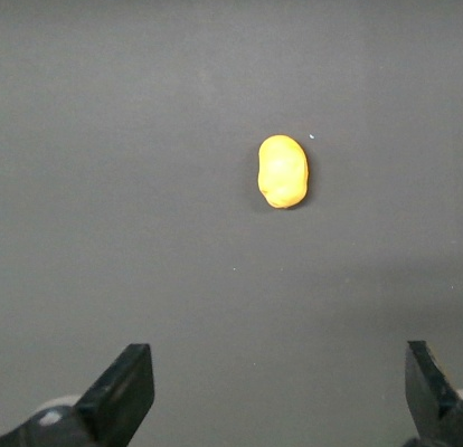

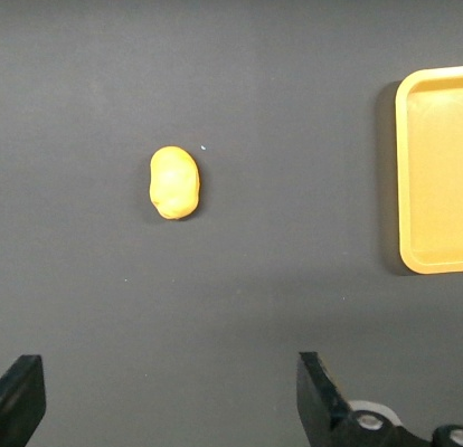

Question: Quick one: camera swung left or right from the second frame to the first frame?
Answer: left

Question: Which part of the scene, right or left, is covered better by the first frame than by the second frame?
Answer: left

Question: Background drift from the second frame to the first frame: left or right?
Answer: right

